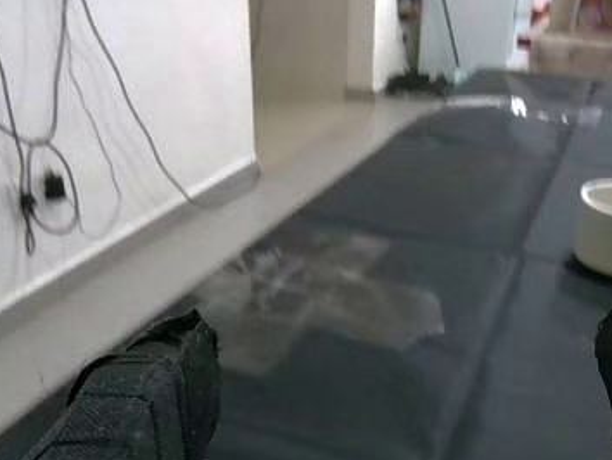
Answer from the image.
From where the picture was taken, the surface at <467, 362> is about 270 millimeters away.
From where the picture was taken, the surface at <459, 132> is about 564 millimeters away.
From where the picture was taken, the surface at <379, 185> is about 448 millimeters away.
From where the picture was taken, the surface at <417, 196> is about 430 millimeters away.
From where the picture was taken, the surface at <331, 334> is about 287 millimeters away.
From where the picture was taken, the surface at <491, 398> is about 248 millimeters away.
